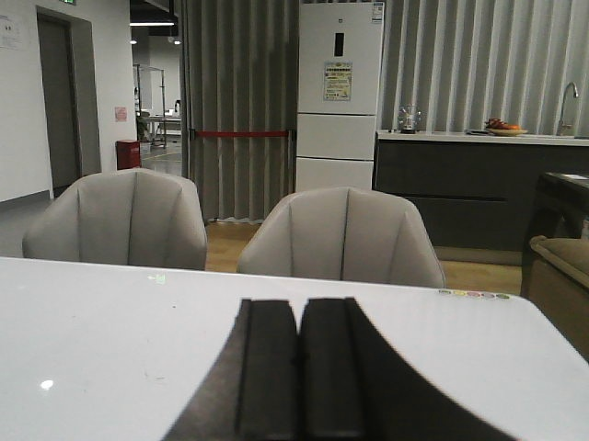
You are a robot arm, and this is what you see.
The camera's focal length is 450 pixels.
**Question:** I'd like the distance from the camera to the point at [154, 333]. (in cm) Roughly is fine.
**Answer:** 72 cm

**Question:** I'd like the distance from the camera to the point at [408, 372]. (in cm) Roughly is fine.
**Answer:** 9 cm

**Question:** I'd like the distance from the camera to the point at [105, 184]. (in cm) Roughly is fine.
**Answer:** 130 cm

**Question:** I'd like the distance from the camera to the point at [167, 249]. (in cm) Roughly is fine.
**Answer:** 126 cm

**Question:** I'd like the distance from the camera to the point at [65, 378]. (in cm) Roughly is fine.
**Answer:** 59 cm

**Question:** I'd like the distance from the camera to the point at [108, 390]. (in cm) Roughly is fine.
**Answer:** 57 cm

